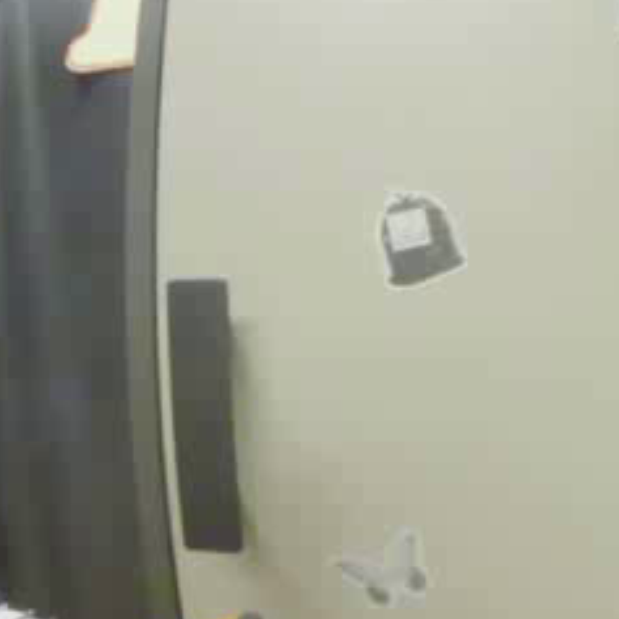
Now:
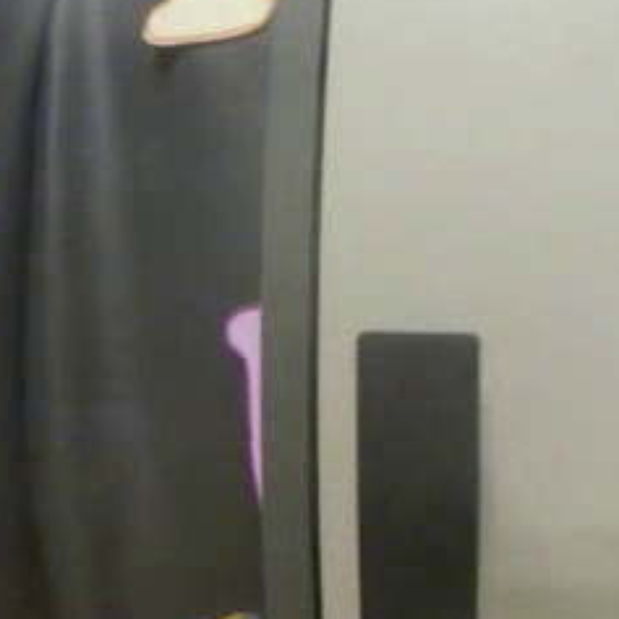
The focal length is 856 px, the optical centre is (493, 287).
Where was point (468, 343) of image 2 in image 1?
[221, 287]
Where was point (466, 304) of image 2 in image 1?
[231, 269]
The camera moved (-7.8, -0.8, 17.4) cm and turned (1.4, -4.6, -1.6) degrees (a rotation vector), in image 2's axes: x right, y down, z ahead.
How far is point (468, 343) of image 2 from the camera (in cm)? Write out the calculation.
Match in image 1: (221, 287)
Lens distortion: too large to triangulate
Estimated depth ≈ 19.7 cm
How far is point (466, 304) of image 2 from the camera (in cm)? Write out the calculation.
Match in image 1: (231, 269)
Lens distortion: too large to triangulate
Estimated depth ≈ 19.8 cm
